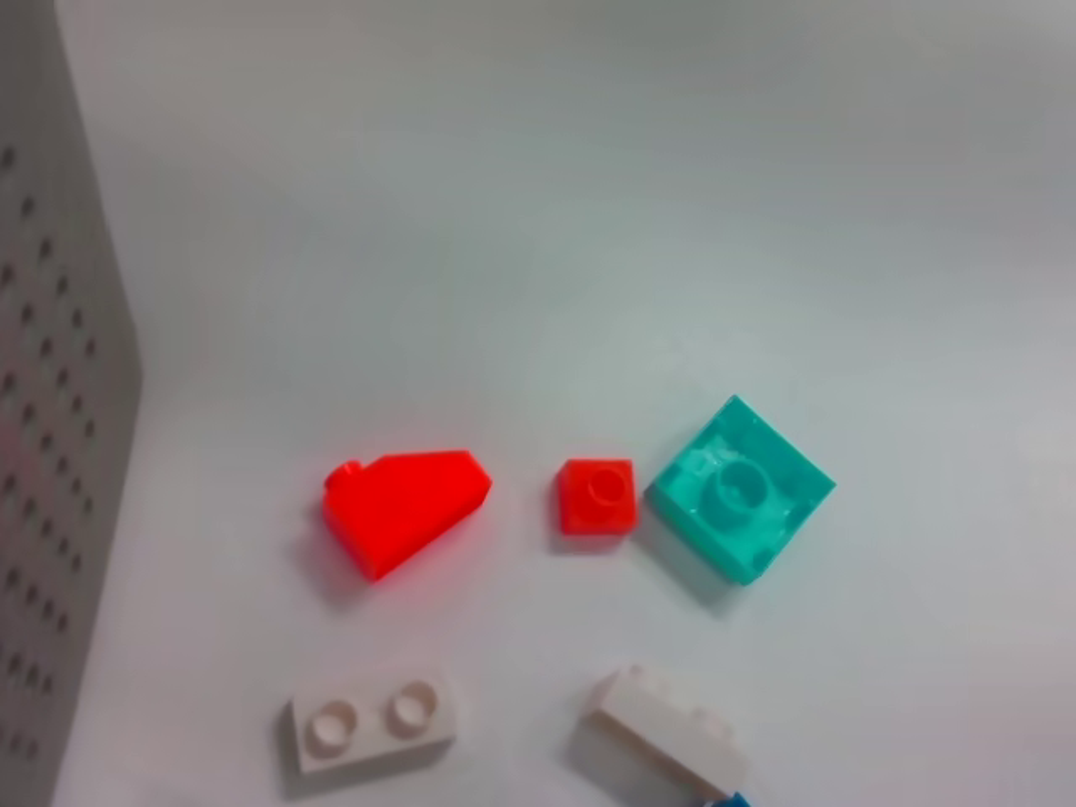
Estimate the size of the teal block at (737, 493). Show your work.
Physical span ≈ 3.5 cm
Opposite edges: (691, 546), (785, 440)
Span in the image = √((785 − 691)² + (546 − 440)²) = 142 px
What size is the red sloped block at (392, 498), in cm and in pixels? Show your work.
Physical span ≈ 3.2 cm
Opposite edges: (337, 538), (459, 451)
Span in the image = √((459 − 337)² + (538 − 451)²) = 150 px
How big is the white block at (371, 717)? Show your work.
Physical span ≈ 3.1 cm
Opposite edges: (297, 734), (451, 699)
Span in the image = √((451 − 297)² + (734 − 699)²) = 158 px
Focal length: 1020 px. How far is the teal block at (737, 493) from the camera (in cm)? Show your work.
Depth = focal length × physical span ÷ span in the image = 1020 × 3.5 ÷ 142 = 25.1 cm
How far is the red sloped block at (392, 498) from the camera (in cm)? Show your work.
Depth = focal length × physical span ÷ span in the image = 1020 × 3.2 ÷ 150 = 21.8 cm
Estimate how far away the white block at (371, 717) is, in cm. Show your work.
Depth = focal length × physical span ÷ span in the image = 1020 × 3.1 ÷ 158 = 20.0 cm
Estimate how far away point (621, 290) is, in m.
0.265
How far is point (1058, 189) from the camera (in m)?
0.307
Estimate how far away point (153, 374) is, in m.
0.233
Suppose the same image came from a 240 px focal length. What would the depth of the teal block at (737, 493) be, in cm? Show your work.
Depth = focal length × physical span ÷ span in the image = 240 × 3.5 ÷ 142 = 5.9 cm
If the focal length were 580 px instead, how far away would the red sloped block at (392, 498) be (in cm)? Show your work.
Depth = focal length × physical span ÷ span in the image = 580 × 3.2 ÷ 150 = 12.4 cm
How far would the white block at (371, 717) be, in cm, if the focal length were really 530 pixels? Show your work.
Depth = focal length × physical span ÷ span in the image = 530 × 3.1 ÷ 158 = 10.4 cm
